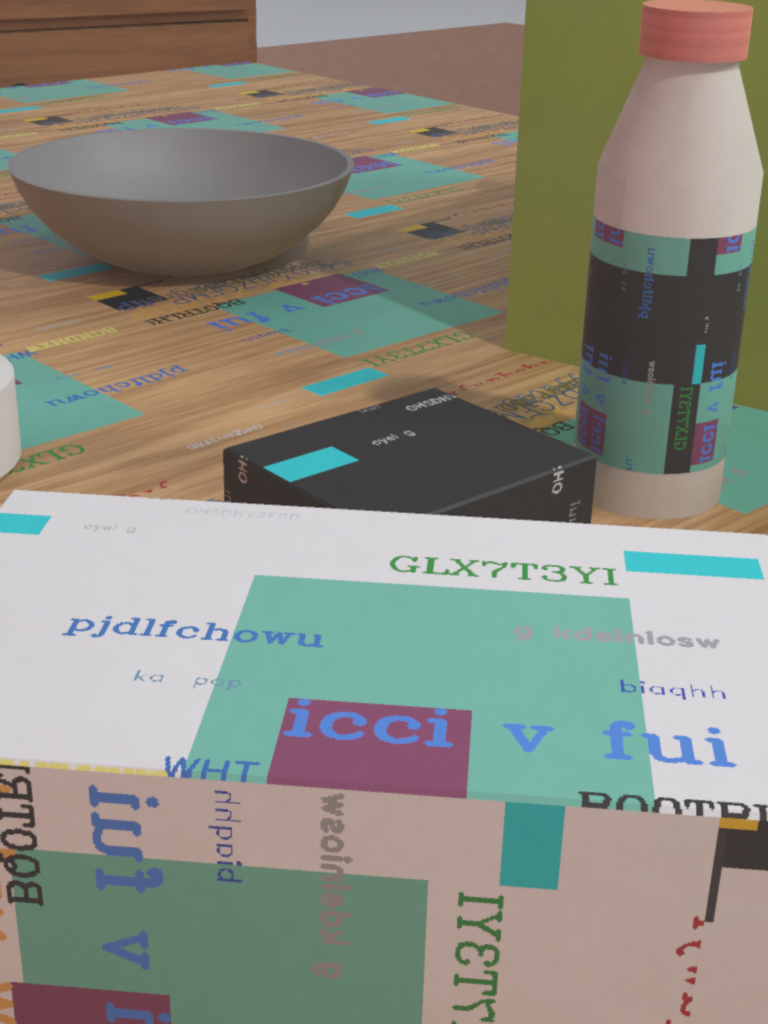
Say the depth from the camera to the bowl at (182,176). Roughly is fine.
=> 740 mm.
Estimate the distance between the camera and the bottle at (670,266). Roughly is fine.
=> 406 mm.
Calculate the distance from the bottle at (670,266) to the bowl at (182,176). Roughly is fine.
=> 394 mm.
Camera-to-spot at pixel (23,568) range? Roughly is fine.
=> 267 mm.
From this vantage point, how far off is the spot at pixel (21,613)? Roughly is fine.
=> 252 mm.
